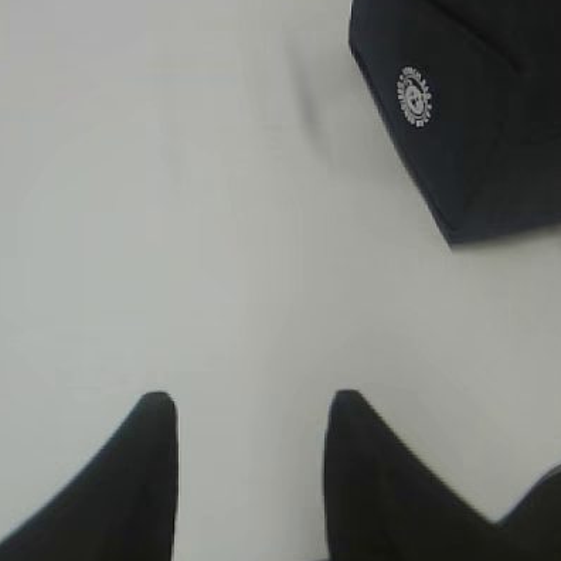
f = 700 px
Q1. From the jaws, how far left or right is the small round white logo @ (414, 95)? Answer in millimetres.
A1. Estimate: 97 millimetres to the right.

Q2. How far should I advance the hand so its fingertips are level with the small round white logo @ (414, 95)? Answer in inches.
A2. Around 12.1 inches to go.

